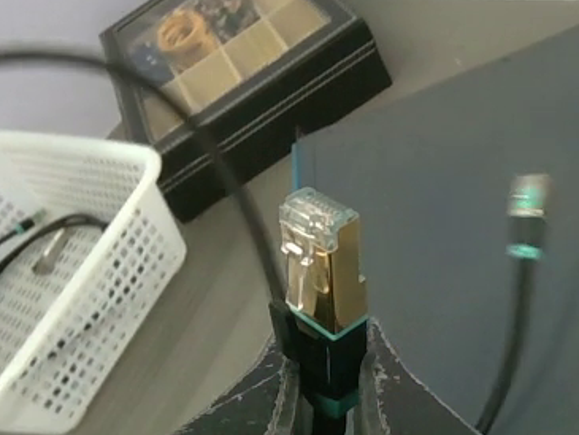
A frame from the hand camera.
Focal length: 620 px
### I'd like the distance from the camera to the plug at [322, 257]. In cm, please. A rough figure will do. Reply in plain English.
The plug at [322, 257] has a depth from the camera of 10 cm.

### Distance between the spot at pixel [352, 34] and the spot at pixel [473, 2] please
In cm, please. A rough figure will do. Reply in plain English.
The 3D distance between the spot at pixel [352, 34] and the spot at pixel [473, 2] comes to 15 cm.

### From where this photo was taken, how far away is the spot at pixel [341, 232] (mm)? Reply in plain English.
The z-distance from the camera to the spot at pixel [341, 232] is 98 mm.

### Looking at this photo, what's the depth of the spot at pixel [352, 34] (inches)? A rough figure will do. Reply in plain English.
Looking through the camera, the spot at pixel [352, 34] is about 22 in away.

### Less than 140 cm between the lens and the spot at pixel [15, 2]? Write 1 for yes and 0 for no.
1

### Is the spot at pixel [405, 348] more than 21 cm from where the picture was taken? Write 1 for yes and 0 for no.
1

